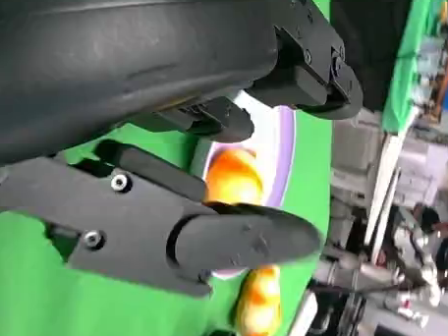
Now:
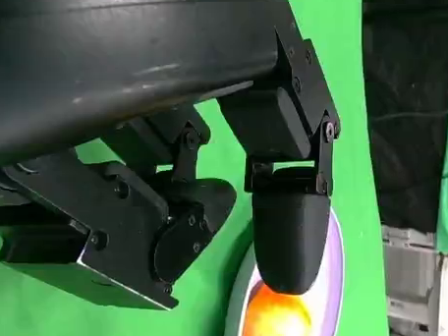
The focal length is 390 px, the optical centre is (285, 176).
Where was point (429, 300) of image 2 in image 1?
[369, 172]
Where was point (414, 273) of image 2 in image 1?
[358, 148]
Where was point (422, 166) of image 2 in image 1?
[380, 45]
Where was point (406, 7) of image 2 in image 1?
out of view
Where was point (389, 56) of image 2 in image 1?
out of view
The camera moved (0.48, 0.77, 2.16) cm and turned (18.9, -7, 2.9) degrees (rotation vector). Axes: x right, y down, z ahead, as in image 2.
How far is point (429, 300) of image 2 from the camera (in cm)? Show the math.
In image 1: (369, 172)
Lens distortion: small
With the camera's turn undone = (369, 172) rotated by (-18.9, 7, -2.9) degrees = (430, 301)
Shift in x = 430 − 429 = 1 px, too small to triangulate
Depth by eye ≈ 133.4 cm
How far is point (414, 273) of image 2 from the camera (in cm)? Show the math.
In image 1: (358, 148)
Lens distortion: small
With the camera's turn undone = (358, 148) rotated by (-18.9, 7, -2.9) degrees = (414, 275)
Shift in y = 275 − 273 = 2 px, too small to triangulate
Depth by eye ≈ 139.9 cm
